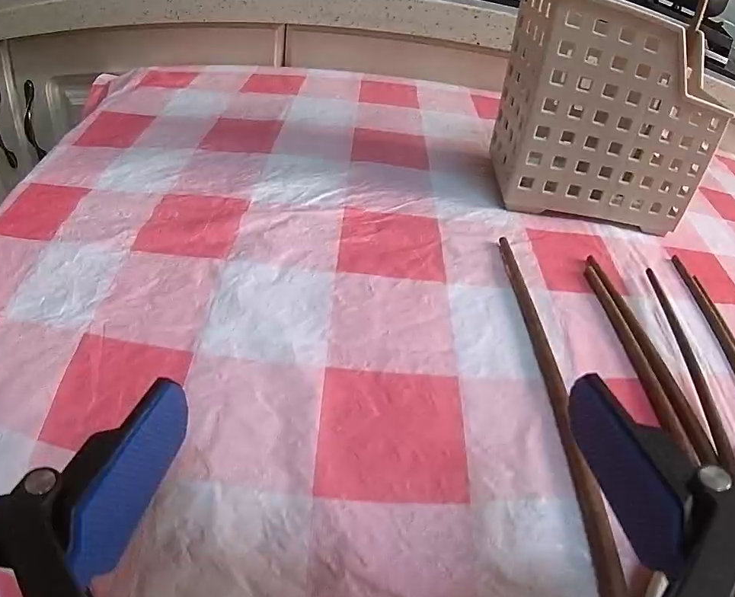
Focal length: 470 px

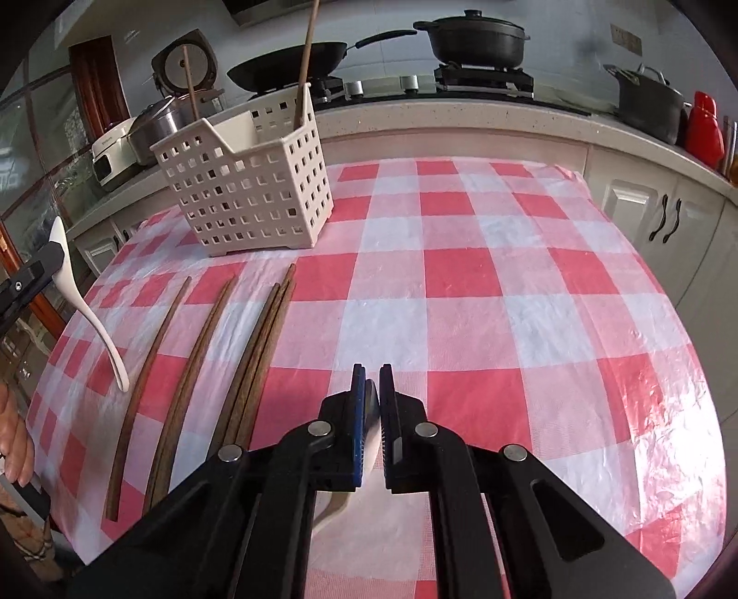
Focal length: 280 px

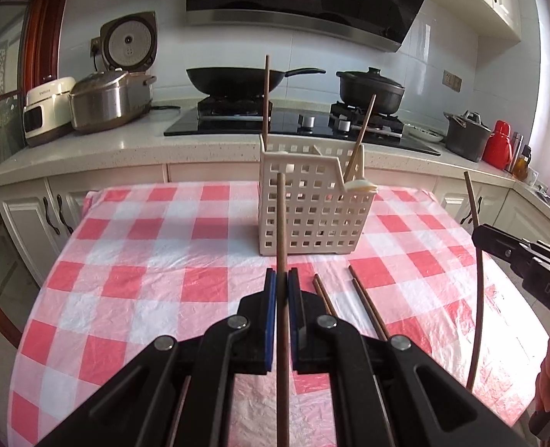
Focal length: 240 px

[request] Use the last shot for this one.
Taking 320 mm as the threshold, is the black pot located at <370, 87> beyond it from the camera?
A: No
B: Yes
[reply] B
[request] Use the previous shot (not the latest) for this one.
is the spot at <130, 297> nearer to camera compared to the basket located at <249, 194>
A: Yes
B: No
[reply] B
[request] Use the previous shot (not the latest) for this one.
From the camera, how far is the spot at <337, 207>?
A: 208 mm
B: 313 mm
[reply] B
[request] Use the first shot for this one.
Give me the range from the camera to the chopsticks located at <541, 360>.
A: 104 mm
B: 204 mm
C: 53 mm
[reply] B
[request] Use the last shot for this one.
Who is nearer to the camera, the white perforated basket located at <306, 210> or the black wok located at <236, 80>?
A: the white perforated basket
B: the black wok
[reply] A
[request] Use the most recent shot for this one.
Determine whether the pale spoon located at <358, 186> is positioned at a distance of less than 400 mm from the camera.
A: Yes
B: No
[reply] A
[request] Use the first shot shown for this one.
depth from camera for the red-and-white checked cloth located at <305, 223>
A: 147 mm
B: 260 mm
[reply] B
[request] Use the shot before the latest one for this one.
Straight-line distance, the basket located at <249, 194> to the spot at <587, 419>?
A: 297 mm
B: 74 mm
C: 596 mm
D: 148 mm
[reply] A
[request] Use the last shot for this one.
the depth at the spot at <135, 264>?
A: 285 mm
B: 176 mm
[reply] A
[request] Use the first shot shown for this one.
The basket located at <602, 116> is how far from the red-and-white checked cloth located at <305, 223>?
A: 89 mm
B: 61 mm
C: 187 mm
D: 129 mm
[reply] C
